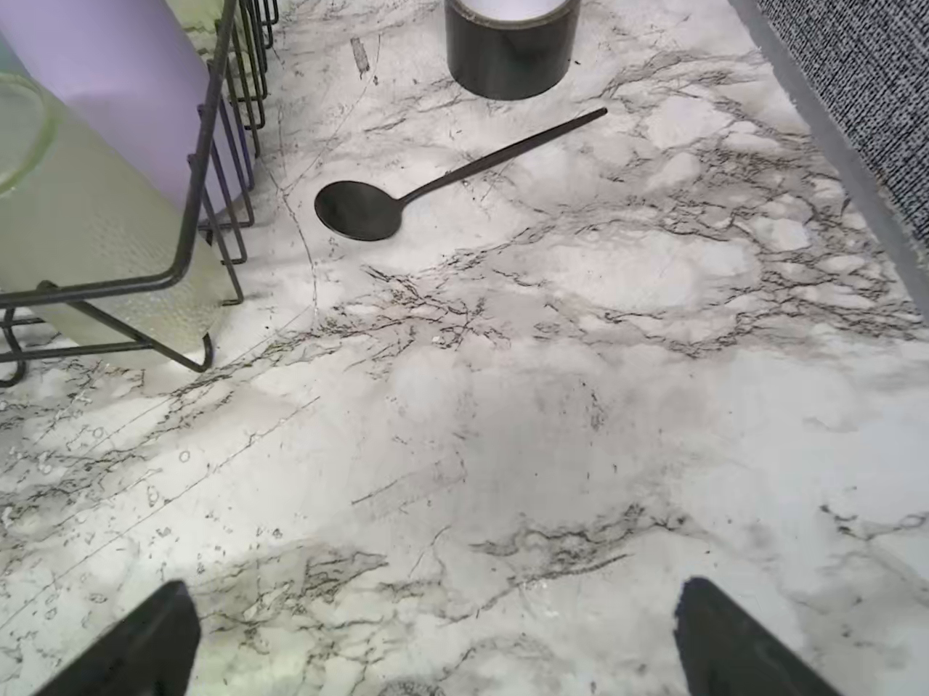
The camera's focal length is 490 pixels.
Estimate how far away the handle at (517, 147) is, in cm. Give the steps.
Physical span ≈ 15.7 cm
Opposite edges: (398, 201), (606, 109)
Span in the image = √((606 − 398)² + (201 − 109)²) = 227 px
Distance from the camera = focal length × physical span / span in the image = 490 × 15.7 / 227 = 33.9 cm
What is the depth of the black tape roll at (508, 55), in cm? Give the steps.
Physical span ≈ 8.5 cm
Opposite edges: (446, 20), (577, 20)
Span in the image = 577 − 446 = 131 px
Distance from the camera = focal length × physical span / span in the image = 490 × 8.5 / 131 = 31.8 cm
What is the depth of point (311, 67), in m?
0.380
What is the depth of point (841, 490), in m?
0.226
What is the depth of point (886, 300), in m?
0.263
